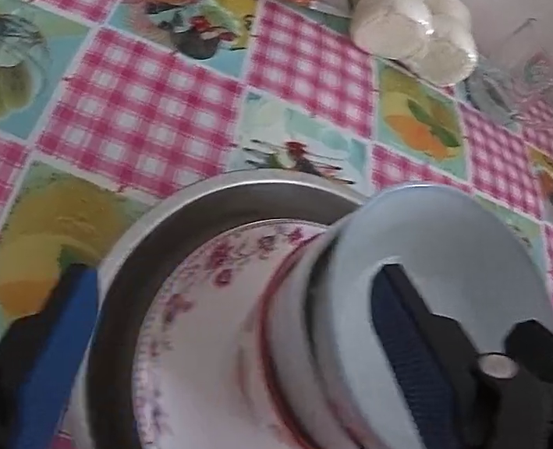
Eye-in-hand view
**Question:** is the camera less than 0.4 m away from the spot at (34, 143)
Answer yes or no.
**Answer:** Yes

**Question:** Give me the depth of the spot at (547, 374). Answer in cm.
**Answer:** Approx. 14.5 cm

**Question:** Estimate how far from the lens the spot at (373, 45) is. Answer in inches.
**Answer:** Approx. 17.9 in

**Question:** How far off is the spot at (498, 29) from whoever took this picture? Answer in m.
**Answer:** Approx. 0.606 m

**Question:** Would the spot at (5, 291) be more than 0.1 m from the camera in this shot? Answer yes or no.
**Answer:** Yes

